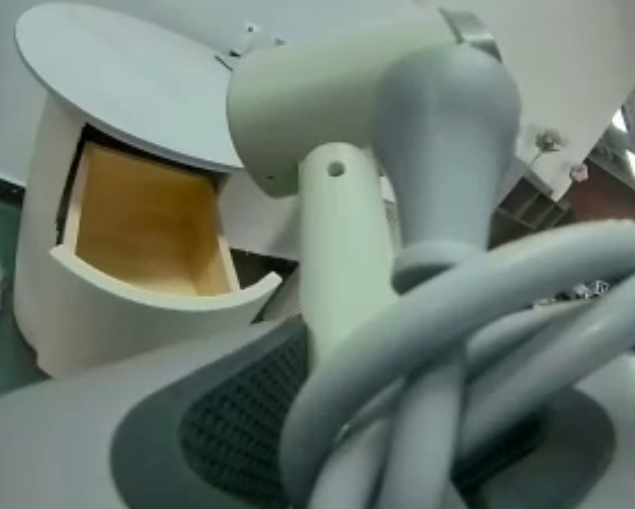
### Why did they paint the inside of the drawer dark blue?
It's light wood-coloured, not blue.

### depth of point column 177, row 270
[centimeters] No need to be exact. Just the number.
54

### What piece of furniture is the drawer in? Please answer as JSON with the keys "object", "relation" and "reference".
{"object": "drawer", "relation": "in", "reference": "white cabinet with a rounded top"}

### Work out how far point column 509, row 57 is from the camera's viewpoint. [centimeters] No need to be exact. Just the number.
108

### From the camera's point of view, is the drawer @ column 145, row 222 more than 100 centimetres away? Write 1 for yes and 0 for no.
0

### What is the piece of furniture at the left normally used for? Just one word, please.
Storage

